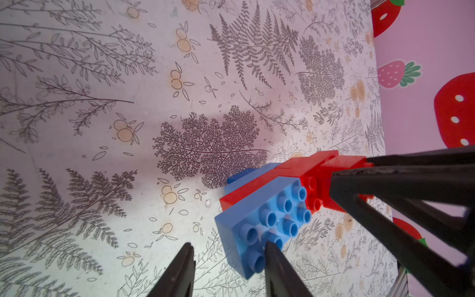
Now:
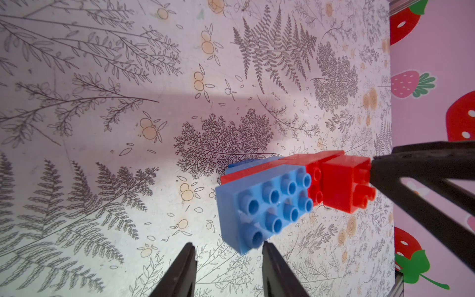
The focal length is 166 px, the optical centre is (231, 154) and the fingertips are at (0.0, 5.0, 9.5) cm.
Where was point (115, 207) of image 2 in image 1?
[90, 214]
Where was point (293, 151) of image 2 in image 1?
[282, 146]
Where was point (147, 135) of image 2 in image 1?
[123, 137]
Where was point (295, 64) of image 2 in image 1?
[278, 59]
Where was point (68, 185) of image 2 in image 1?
[36, 194]
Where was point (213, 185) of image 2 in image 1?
[198, 186]
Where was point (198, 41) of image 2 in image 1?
[173, 39]
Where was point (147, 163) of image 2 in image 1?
[124, 167]
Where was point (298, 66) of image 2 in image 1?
[281, 61]
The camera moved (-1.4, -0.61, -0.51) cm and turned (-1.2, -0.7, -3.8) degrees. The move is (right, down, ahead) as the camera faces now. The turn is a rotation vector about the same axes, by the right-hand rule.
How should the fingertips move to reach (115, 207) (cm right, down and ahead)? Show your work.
Match in image 1: (90, 214)
Lens distortion: small
Without the rotation = (90, 214) rotated by (1.2, 0.7, 3.8) degrees = (91, 200)
Disparity in x = 91 − 115 = -24 px
Pixels from centre = 91 − 231 = -140 px
Depth = (focal length × move right − pixels from centre × move ahead) / disparity = (166 × (-1.4) − (-140) × (-0.51)) / (-24) = (-232.4 − 71.4) / (-24) = -303.8 / (-24) = 12.7 cm
Right of the camera ≈ -8.9 cm
Down from the camera ≈ 3.7 cm
Offset = (right, down, depth) − fingertips = (-8.9, 3.7, 12.7) − (0.0, 5.0, 9.5) = (-8.9, -1.3, 3.2) cm
Would the fingertips close on that exact spot? no
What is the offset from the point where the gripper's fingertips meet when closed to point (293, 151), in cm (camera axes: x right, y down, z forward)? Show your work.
Match in image 1: (282, 146)
Lens distortion: small
Without the rotation = (282, 146) rotated by (1.2, 0.7, 3.8) degrees = (285, 146)
Disparity in x = 285 − 293 = -8 px, too small to triangulate
Depth ≈ 23.2 cm
Right of the camera ≈ 8.8 cm
Down from the camera ≈ -0.3 cm
Offset = (right, down, depth) − fingertips = (8.8, -0.3, 23.2) − (0.0, 5.0, 9.5) = (8.8, -5.3, 13.7) cm
Would the fingertips close on that exact spot? no
